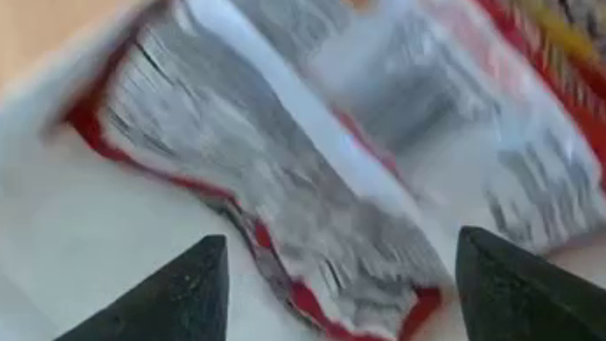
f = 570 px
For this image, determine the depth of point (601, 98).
approx. 5.6 inches

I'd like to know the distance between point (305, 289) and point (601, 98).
approx. 3.9 inches

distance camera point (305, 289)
approx. 7.1 inches

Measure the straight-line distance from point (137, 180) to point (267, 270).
approx. 2.0 inches

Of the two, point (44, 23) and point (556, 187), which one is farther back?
point (44, 23)

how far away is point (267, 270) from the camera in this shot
approx. 7.3 inches

